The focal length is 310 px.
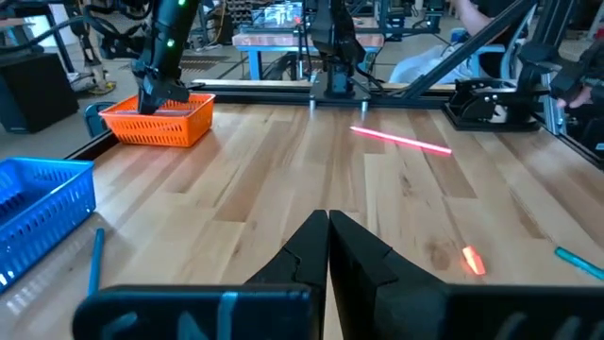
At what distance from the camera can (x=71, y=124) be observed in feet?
8.939

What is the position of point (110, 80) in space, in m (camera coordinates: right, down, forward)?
(-2.402, -1.140, 3.764)

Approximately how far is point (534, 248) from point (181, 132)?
0.478 m

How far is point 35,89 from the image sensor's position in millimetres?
2579

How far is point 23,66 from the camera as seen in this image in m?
2.486

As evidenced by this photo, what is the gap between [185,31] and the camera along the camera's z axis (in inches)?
16.91

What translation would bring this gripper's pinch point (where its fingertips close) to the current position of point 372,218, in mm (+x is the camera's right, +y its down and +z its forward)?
(66, 32, 231)

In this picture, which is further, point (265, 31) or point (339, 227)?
point (265, 31)

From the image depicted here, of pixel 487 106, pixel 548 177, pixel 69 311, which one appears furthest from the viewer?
pixel 487 106

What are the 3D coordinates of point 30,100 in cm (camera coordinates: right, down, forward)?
(-229.2, -60.3, 253.5)

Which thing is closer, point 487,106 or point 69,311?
point 69,311

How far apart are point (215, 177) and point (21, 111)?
3041mm

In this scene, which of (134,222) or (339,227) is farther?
(134,222)

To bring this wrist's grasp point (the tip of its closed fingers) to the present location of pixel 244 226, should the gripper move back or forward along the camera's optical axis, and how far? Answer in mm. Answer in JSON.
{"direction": "forward", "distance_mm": 225}

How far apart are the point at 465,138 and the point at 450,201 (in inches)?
7.70

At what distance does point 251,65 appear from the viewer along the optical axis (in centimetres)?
168.3

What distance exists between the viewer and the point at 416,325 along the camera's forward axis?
1.73 inches

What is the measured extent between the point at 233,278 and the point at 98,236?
0.160 m

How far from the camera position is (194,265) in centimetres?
28.8

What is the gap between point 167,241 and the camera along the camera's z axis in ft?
1.040

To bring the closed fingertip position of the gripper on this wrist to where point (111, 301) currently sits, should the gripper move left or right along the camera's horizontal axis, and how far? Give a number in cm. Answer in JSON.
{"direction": "left", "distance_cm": 3.1}

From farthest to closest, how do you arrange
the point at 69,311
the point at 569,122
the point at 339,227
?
the point at 569,122 > the point at 69,311 > the point at 339,227

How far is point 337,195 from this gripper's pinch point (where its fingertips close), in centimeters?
27.0

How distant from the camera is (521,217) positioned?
0.335 meters

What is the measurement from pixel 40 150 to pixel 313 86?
2598 mm

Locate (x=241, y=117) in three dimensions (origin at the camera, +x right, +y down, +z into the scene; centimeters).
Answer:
(-12.6, -10.9, 61.0)

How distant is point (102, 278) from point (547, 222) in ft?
1.491
